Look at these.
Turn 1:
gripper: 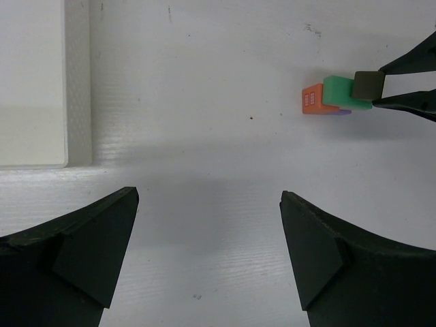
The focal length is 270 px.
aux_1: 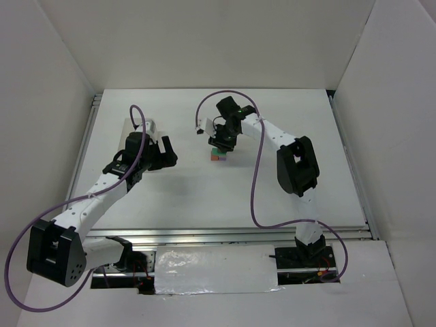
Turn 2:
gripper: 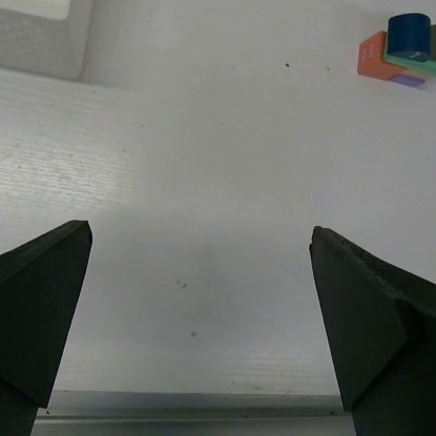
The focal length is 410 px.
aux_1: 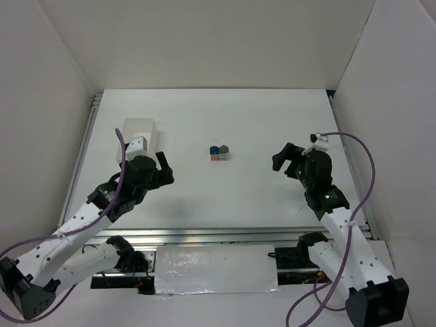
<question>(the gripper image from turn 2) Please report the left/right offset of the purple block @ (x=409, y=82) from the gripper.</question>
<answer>7.2 inches right.</answer>
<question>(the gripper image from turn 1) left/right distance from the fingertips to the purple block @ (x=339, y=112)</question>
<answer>6.0 inches right.</answer>
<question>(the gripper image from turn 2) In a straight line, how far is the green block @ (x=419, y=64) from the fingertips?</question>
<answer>11.2 inches.</answer>
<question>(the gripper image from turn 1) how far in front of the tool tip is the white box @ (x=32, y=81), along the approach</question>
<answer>4.8 inches.</answer>
